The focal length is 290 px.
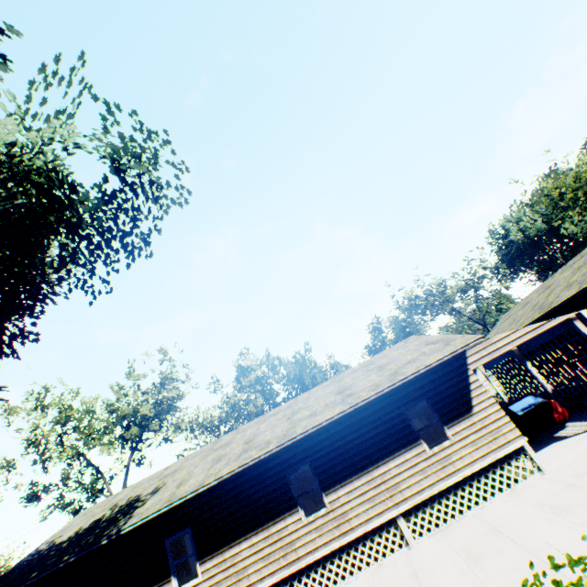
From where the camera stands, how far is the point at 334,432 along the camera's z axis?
11.3m

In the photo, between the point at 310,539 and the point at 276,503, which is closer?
the point at 310,539

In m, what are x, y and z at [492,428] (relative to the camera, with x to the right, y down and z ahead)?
(7.08, 4.80, 10.41)

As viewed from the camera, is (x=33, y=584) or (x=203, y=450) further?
(x=203, y=450)

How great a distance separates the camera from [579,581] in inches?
85.0

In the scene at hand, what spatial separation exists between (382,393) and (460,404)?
316cm

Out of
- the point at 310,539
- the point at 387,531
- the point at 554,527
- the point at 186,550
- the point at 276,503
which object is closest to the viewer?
the point at 554,527

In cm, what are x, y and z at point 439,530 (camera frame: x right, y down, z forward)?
(477, 773, 957)

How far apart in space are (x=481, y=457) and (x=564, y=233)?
282ft

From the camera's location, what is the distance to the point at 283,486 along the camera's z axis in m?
10.8

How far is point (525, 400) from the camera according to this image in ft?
46.3

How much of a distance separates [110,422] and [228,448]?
17.3 meters

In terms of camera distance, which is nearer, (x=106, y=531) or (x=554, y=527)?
(x=554, y=527)

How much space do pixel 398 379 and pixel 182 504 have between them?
9.45 meters

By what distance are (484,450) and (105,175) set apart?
1536cm

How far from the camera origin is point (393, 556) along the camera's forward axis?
9508 mm

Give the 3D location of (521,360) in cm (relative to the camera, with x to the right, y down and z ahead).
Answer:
(1210, 358, 1559)

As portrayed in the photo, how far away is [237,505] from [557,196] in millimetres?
72084

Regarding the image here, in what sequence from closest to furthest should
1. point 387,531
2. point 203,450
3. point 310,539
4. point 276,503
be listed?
point 310,539
point 276,503
point 387,531
point 203,450

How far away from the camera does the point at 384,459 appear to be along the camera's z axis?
418 inches

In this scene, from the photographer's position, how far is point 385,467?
1052 cm

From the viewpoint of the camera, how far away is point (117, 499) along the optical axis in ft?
48.8

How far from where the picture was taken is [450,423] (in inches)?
422
